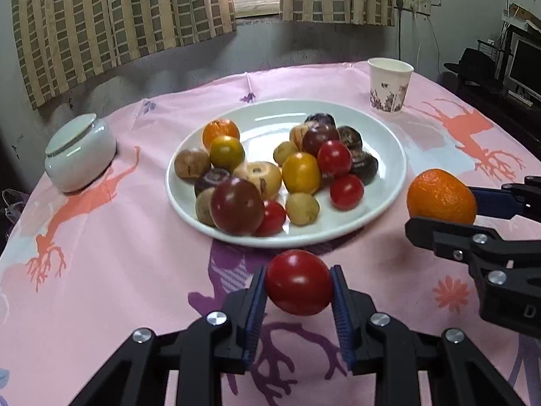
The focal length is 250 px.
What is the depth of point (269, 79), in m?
0.470
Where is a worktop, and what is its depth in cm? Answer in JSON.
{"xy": [134, 275], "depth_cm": 18.6}
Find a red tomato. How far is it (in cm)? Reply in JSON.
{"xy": [299, 288], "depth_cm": 10.1}
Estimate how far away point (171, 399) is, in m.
0.119
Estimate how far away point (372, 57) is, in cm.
95.1
